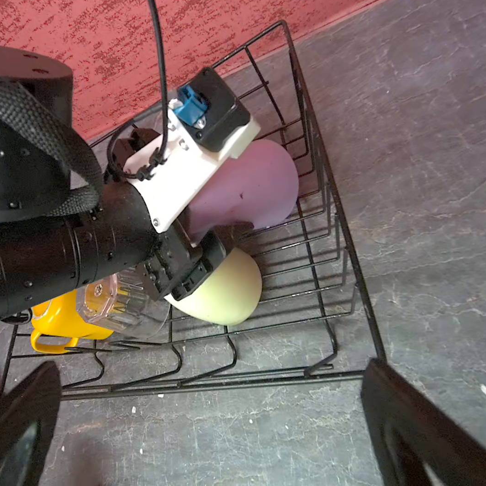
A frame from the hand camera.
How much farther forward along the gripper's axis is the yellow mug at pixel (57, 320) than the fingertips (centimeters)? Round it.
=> 22 centimeters
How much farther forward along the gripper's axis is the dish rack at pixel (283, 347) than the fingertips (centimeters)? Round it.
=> 17 centimeters
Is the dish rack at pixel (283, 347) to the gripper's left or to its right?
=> Right
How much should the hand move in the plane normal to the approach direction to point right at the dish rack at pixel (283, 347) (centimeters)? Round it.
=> Right 8 centimeters, down 19 centimeters
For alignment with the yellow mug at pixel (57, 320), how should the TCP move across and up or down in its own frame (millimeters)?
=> Left 186 millimeters, down 200 millimeters
